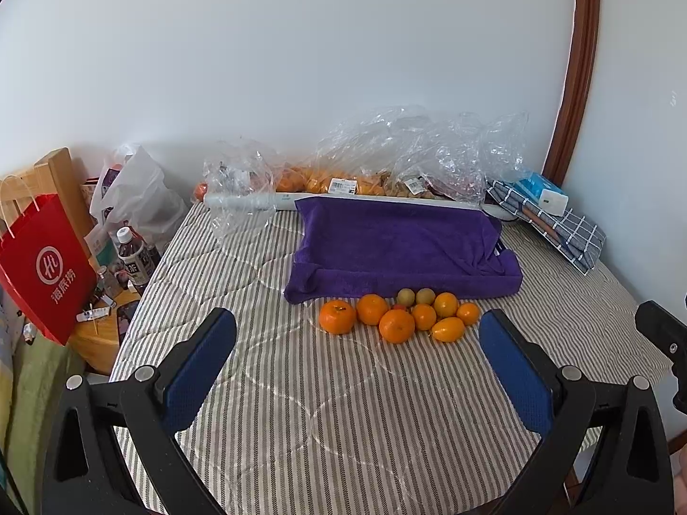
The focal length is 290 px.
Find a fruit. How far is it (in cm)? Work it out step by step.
Location: (397, 316)
Edges: (383, 339), (409, 313)
Apparent size = √((409 - 383)² + (339 - 313)²) = 37 px
Physical size ≈ 4.3 cm
Depth = focal length × physical size / apparent size = 290 × 4.3 / 37 = 33.7 cm
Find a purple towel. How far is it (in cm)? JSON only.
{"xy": [401, 249], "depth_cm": 48.3}
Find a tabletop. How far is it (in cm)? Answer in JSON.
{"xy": [363, 411], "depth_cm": 25.2}
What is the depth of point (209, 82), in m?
0.534
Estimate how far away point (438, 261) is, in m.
0.464
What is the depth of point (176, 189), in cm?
65.7
